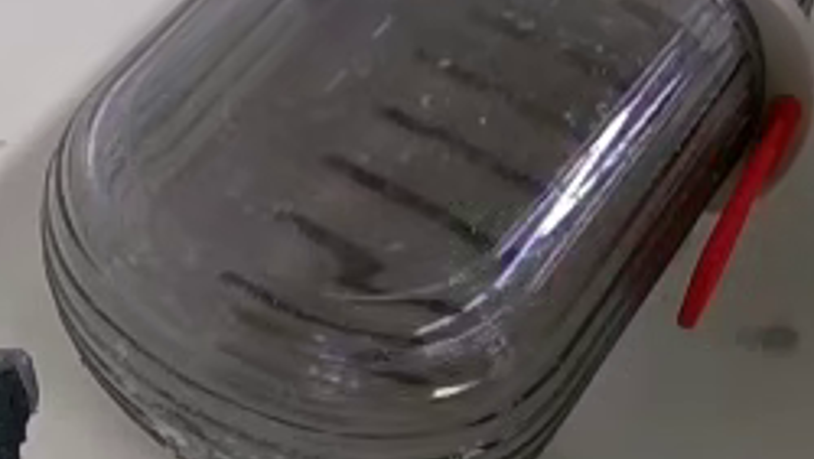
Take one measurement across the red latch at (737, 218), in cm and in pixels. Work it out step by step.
True span: about 3.2 cm
Opposite edges: (683, 327), (798, 97)
Span in pixels = sqrt((798 - 683)^2 + (327 - 97)^2) = 257 px
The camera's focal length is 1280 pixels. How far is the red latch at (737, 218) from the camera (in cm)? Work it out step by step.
Depth = focal length * true span / span in pixels = 1280 * 3.2 / 257 = 15.9 cm
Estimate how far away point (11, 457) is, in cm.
10.0
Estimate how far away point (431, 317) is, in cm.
12.6
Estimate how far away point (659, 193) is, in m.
0.141
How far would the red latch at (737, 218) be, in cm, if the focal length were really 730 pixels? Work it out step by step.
Depth = focal length * true span / span in pixels = 730 * 3.2 / 257 = 9.1 cm
